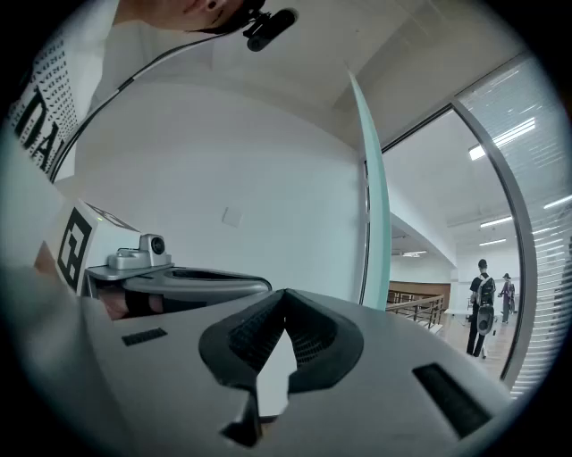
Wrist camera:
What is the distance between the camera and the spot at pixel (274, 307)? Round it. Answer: The spot at pixel (274, 307) sits 10 centimetres from the camera.
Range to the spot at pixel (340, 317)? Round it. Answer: The z-distance from the camera to the spot at pixel (340, 317) is 7 centimetres.
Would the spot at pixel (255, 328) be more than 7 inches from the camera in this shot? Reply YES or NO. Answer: NO
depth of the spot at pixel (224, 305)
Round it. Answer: Measured from the camera, the spot at pixel (224, 305) is 8 centimetres away.
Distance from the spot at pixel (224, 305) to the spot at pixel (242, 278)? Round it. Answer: Measured point to point, the spot at pixel (242, 278) and the spot at pixel (224, 305) are 3 centimetres apart.
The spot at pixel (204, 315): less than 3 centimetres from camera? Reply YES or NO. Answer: NO
